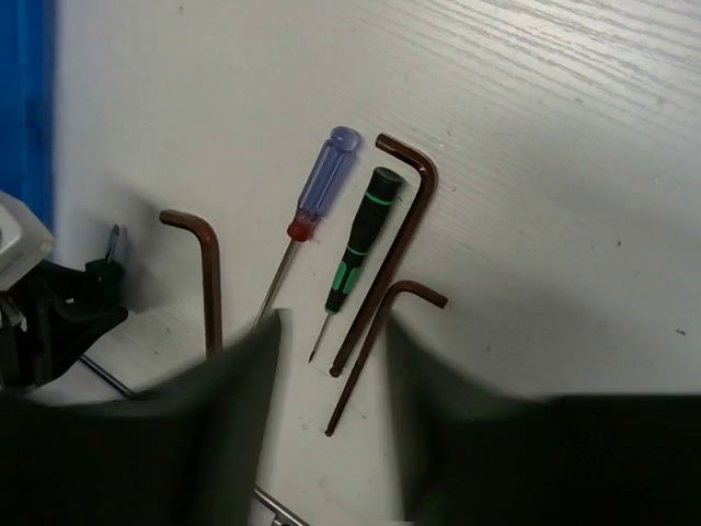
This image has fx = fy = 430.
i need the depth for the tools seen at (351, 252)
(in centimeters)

24.7

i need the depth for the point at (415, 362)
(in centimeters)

9.6

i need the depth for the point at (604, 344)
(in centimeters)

21.6

